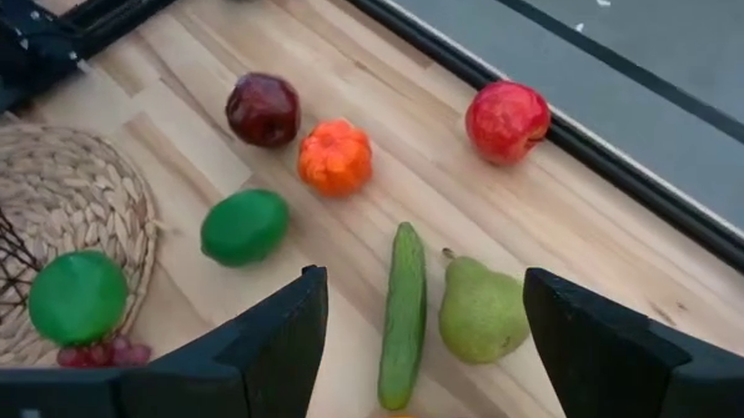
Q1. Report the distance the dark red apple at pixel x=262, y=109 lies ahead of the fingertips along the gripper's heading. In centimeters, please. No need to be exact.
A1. 32 cm

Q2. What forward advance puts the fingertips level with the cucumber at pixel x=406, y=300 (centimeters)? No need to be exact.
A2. 21 cm

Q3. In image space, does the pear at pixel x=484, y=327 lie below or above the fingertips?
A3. below

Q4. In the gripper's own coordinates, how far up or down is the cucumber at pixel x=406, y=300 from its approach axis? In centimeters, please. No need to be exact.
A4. 14 cm down

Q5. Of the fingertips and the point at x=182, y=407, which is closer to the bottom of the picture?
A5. the point at x=182, y=407

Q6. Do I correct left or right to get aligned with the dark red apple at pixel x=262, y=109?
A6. left

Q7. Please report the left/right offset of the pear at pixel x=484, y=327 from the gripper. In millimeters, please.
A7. 60 mm to the right

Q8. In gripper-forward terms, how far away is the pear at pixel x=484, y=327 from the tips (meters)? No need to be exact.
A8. 0.17 m

